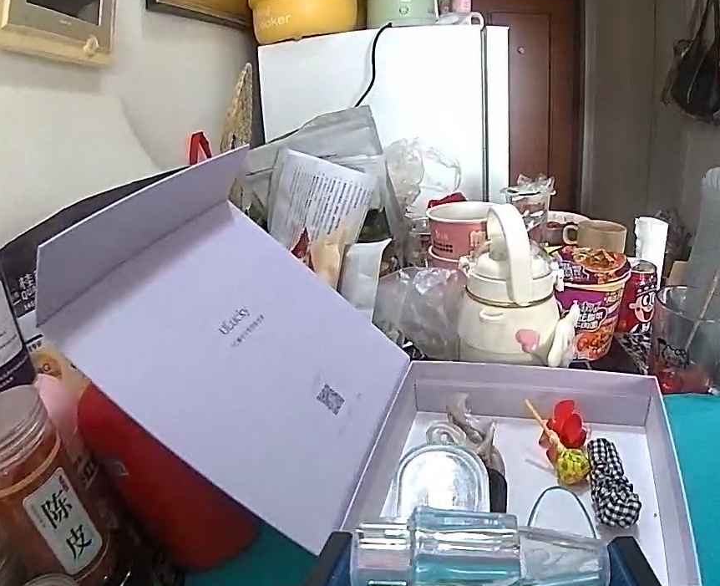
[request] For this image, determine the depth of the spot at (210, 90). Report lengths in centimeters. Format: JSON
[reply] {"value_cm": 92.2}
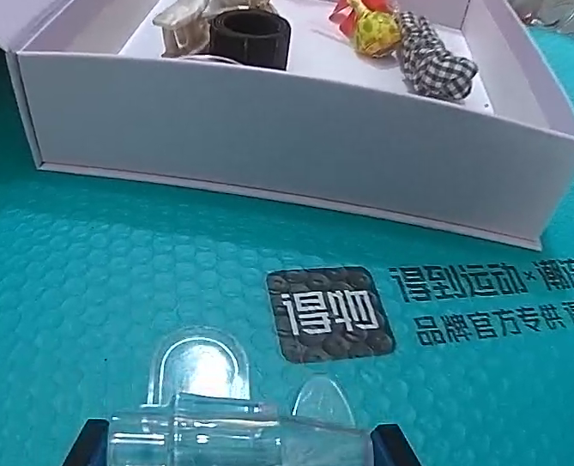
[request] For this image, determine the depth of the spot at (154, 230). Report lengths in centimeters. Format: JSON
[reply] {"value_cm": 19.2}
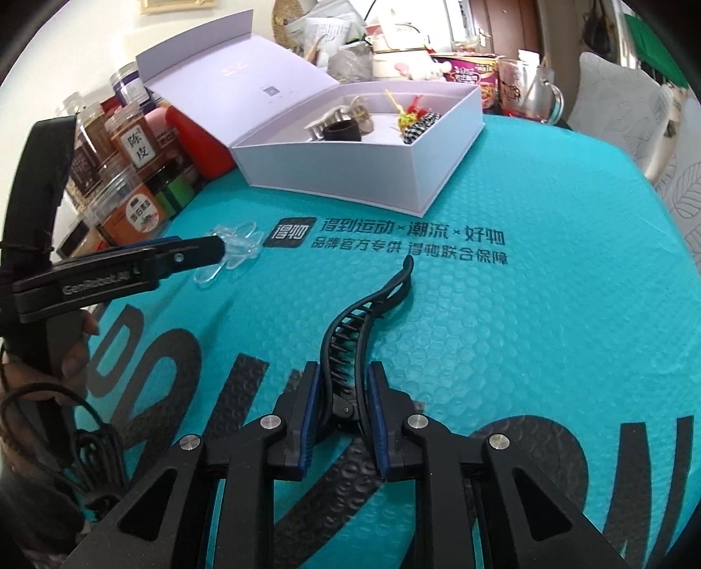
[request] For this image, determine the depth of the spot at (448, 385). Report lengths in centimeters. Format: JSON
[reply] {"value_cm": 11.5}
